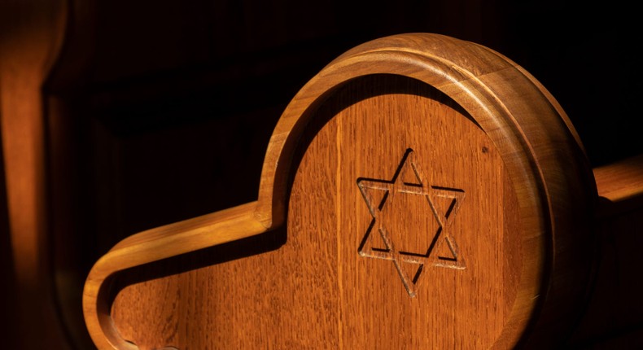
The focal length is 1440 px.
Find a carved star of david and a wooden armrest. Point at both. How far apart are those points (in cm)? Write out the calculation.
Carved star of david: at (434, 210), depth ≈ 93.1 cm
Wooden armrest: at (393, 216), depth ≈ 95.1 cm
Gap in the image plane ≈ 2.6 cm
Depth gap = 95.1 - 93.1 = 2.0 cm
Total distance = √(gap in the image plane² + depth gap²) = √(2.6² + 2.0²) = 3.3 cm
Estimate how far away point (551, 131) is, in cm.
88.2
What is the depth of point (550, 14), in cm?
123.3
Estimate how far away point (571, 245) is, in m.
0.879
